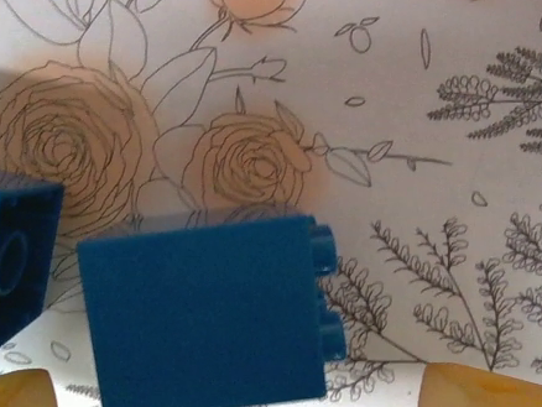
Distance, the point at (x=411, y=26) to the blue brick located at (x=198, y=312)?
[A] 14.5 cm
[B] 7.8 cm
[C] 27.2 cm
[B] 7.8 cm

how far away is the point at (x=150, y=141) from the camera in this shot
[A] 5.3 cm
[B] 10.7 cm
[B] 10.7 cm

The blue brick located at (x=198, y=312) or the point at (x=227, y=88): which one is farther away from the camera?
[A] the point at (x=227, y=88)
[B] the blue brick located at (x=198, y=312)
[A] the point at (x=227, y=88)

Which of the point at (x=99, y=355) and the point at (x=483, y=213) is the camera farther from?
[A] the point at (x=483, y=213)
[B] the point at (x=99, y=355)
[A] the point at (x=483, y=213)

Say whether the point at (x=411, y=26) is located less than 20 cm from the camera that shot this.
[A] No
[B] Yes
[B] Yes

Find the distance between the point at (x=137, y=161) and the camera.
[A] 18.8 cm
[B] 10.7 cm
[B] 10.7 cm

